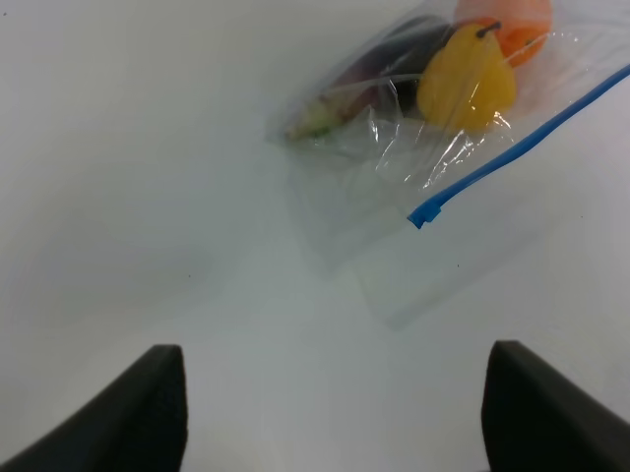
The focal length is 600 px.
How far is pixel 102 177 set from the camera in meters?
0.442

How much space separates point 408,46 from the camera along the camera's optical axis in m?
0.463

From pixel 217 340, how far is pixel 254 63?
26.3 centimetres

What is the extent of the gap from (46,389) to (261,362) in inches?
4.80

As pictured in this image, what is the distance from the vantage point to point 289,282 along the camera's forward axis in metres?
0.387

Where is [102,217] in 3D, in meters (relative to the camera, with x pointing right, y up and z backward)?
(-0.147, 0.010, -0.420)

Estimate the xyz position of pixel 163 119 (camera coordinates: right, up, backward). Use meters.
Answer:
(-0.119, 0.090, -0.479)

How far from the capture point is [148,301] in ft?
1.244

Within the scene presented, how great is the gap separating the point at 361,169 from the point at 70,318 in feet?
0.734

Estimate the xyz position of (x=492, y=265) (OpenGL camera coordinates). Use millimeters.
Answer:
(118, -21, -396)

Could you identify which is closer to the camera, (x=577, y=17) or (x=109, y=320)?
(x=109, y=320)

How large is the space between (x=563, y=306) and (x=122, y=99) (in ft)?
1.203

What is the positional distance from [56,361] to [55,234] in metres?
0.097

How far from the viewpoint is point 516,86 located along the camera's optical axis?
43.9 cm

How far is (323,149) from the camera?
0.458m

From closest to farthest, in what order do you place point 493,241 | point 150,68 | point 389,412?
point 389,412
point 493,241
point 150,68

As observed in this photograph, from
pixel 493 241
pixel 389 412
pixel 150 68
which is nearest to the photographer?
pixel 389 412

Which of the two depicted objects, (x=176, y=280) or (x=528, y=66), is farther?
(x=528, y=66)

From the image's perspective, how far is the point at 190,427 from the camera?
1.081 feet

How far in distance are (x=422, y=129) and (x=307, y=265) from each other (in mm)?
146

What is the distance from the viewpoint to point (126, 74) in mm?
510

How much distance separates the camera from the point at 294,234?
0.411 meters
